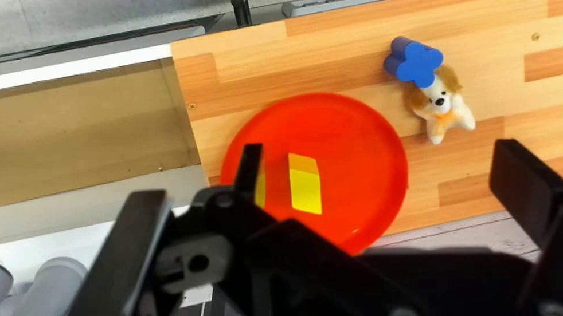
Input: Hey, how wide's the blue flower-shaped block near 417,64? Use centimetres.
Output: I'd estimate 4.3cm.
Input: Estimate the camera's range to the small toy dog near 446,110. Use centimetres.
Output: 37.1cm or so.
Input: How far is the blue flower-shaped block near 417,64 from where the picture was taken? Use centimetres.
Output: Somewhere near 36.0cm.
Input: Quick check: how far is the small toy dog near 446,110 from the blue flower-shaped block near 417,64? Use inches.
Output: Roughly 2.0in.
